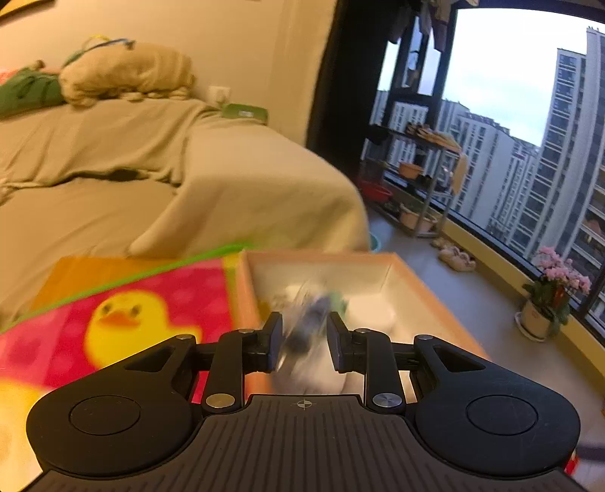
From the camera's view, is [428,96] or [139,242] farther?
[428,96]

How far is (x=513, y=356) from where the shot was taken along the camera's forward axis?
106.3cm

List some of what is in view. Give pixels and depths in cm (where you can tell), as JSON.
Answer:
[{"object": "covered sofa", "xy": [114, 159], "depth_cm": 74.7}, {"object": "clear bag", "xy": [306, 322]}, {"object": "pink open box", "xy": [416, 280], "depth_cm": 30.8}]

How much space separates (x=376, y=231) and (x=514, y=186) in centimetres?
124.4

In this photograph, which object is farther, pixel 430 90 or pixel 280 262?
pixel 430 90

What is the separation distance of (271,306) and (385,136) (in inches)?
100.46

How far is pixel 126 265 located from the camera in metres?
0.328

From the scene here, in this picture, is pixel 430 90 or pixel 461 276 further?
pixel 430 90

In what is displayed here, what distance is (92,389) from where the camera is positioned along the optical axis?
0.053 meters

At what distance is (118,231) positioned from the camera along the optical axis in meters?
0.504

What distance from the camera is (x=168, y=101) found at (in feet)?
2.484

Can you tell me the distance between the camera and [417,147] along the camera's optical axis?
2360 millimetres

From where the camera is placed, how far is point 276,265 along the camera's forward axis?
1.008 ft

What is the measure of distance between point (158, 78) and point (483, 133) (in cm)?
243.0

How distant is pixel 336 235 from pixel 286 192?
0.353 ft

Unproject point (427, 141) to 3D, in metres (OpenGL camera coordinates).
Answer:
(0.967, 0.837, -1.934)

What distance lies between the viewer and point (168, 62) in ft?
2.274

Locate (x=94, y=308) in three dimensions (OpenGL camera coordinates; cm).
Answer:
(-22.7, -6.4, -24.2)
